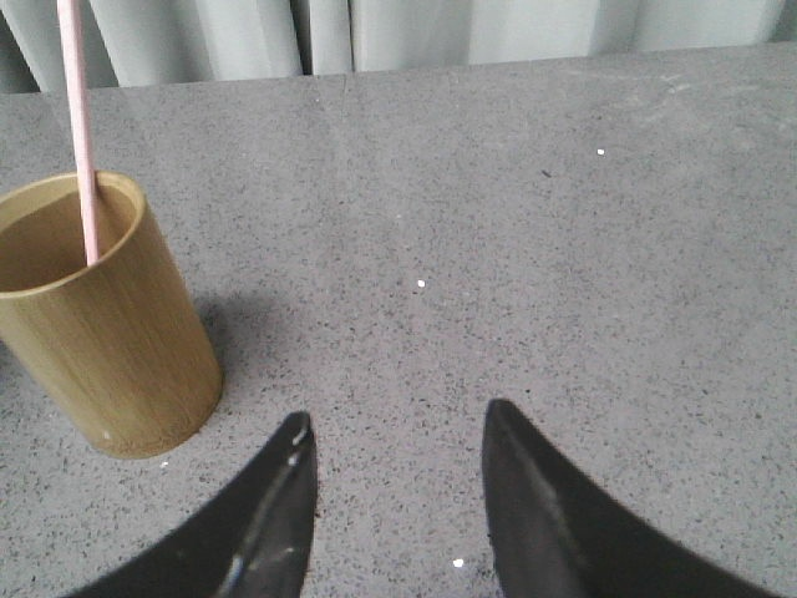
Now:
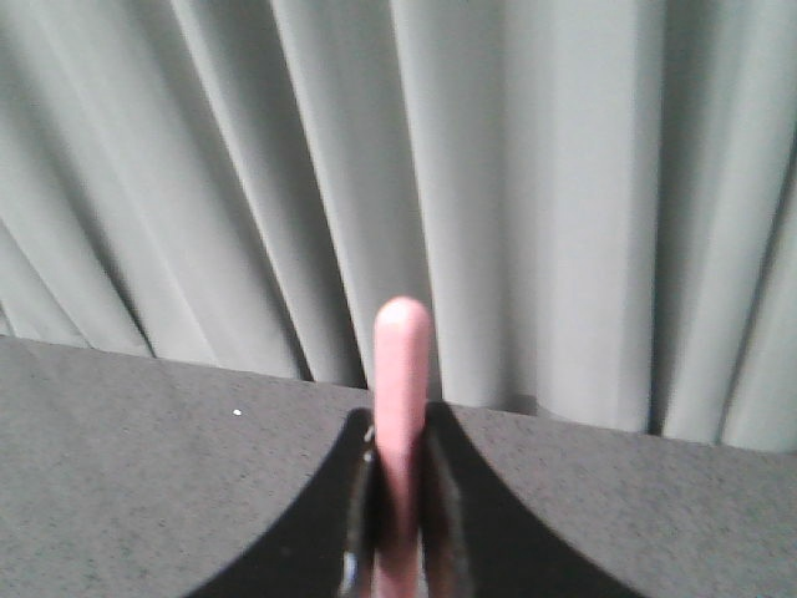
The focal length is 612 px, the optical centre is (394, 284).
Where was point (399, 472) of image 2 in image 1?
moved
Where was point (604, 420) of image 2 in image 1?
[264, 73]
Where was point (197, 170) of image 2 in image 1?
out of view
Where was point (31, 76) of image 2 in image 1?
out of view
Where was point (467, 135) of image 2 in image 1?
out of view
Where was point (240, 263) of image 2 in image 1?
out of view
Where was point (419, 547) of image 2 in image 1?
on the gripper
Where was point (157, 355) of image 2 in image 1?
out of view
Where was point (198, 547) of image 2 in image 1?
out of view
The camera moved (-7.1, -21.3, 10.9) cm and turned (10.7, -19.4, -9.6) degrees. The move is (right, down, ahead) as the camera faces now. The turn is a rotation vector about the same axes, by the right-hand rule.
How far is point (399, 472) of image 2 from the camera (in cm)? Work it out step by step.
Match in image 1: it moved, so can't triangulate
Estimated depth ≈ 9.9 cm
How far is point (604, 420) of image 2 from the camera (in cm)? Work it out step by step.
Match in image 1: (264, 73)
Lens distortion: small
Without the rotation = (264, 73) rotated by (-10.7, 19.4, 9.6) degrees = (500, 195)
Disparity in y = 195 - 420 = -225 px
Pixels from centre = 195 - 284 = -89 px
Depth = (focal length * move down - pixels from centre * move ahead) / disparity = (612 * (-21.3) - (-89) * 10.9) / (-225) = (-13035.6 - (-970.1)) / (-225) = -12065.5 / (-225) = 53.6 cm
